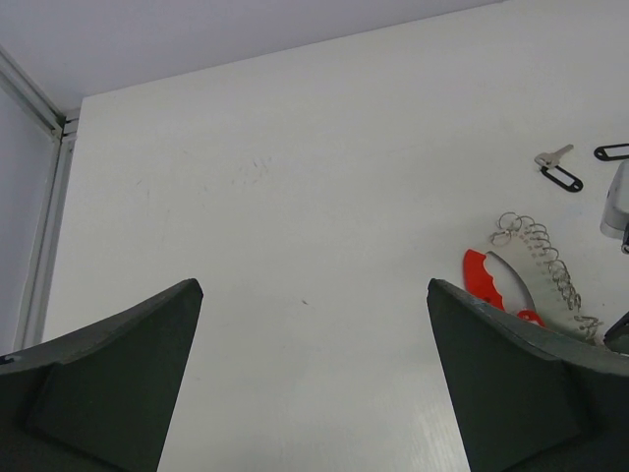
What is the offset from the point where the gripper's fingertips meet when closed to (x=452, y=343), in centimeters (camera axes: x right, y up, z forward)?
(4.5, -1.5, -2.6)

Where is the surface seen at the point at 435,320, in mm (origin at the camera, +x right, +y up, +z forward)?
(44, -29, 141)

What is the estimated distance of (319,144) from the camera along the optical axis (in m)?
0.508

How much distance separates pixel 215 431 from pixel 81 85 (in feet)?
1.837

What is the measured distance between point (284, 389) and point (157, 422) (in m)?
0.271

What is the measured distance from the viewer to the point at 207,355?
15.37 inches

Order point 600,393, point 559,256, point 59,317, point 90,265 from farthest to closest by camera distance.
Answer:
point 90,265 → point 59,317 → point 559,256 → point 600,393

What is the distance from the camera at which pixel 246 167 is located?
0.504 metres

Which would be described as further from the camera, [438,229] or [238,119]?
[238,119]

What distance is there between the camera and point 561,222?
416 mm

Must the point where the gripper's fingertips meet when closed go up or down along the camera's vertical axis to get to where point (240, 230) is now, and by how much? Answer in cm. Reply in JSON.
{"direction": "up", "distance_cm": 3.1}

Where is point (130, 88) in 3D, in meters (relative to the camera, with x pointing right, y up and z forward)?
(-0.299, 0.247, 0.614)

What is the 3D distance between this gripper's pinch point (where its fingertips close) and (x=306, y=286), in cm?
26.7

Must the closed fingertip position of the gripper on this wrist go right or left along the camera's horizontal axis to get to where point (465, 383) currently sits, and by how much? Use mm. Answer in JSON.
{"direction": "right", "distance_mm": 45}

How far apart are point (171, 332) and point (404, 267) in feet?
1.059

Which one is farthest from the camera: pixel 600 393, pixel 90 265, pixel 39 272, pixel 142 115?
pixel 142 115

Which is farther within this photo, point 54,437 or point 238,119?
point 238,119

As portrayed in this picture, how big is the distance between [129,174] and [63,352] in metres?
0.504

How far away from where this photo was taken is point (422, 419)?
34.1cm

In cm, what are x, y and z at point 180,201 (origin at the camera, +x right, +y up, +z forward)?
(-17.3, 5.2, 49.0)

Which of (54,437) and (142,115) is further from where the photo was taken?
(142,115)

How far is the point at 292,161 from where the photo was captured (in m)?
0.500

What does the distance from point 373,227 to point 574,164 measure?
25.1 centimetres

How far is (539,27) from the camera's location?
22.48 inches

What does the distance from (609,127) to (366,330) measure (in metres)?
0.397

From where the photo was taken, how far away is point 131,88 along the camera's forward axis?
2.013 feet

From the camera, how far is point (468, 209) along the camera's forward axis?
17.18 inches
